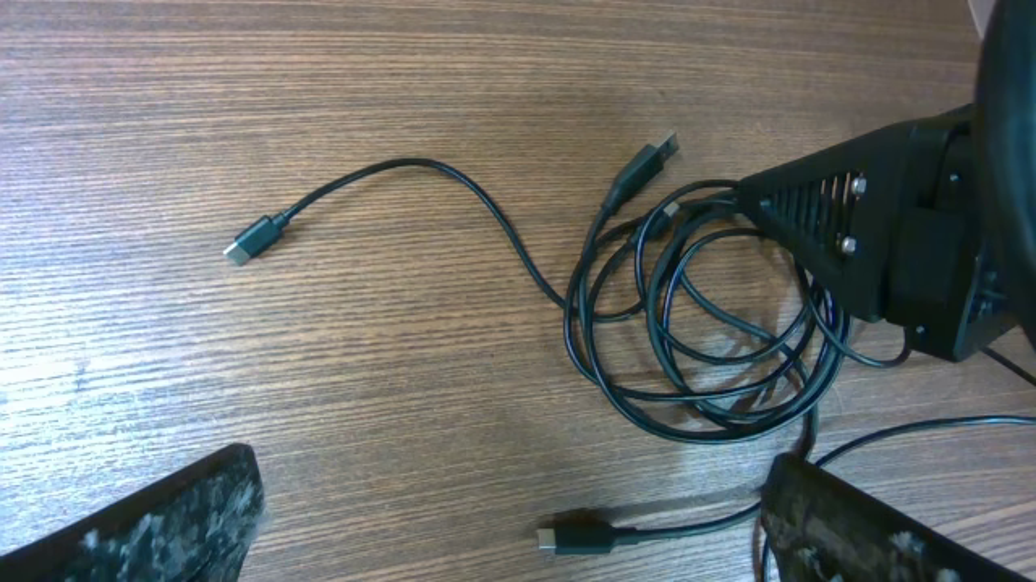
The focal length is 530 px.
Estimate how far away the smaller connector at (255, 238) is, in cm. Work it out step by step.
Actual size ≈ 2.5 cm
Opposite edges: (231, 257), (282, 219)
Apparent size = √((282 - 231)² + (257 - 219)²) = 64 px
Depth = focal length · actual size / apparent size = 530 · 2.5 / 64 = 20.7 cm
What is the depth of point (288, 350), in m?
0.208
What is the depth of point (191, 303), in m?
0.204
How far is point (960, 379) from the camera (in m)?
0.281
